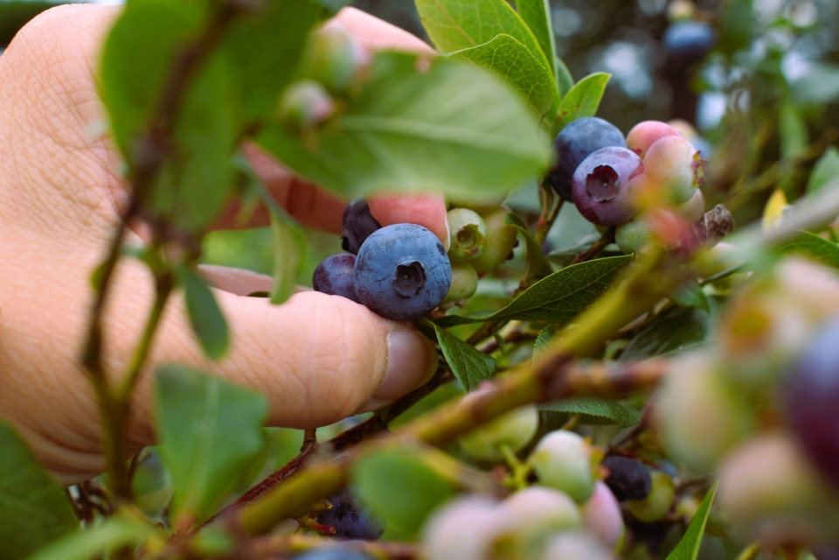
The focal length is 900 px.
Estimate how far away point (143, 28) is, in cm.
8.3
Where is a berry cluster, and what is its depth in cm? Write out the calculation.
Pixel: (413, 260)
Endpoints: (312, 279), (516, 242)
Apparent size = sqrt((516 - 312)^2 + (279 - 242)^2) = 207 px
Actual size ≈ 3.6 cm
Distance from the camera = focal length * actual size / apparent size = 900 * 3.6 / 207 = 15.7 cm
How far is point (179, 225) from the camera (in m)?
0.09
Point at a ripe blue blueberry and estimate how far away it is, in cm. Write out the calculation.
Pixel: (402, 272)
Endpoints: (358, 298), (443, 248)
Apparent size = sqrt((443 - 358)^2 + (298 - 248)^2) = 99 px
Actual size ≈ 1.7 cm
Distance from the camera = focal length * actual size / apparent size = 900 * 1.7 / 99 = 15.5 cm
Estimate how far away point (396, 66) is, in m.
0.09
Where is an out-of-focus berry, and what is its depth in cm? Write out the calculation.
Pixel: (700, 413)
Endpoints: (684, 354), (713, 467)
Apparent size = sqrt((713 - 684)^2 + (467 - 354)^2) = 117 px
Actual size ≈ 1.1 cm
Distance from the camera = focal length * actual size / apparent size = 900 * 1.1 / 117 = 8.5 cm
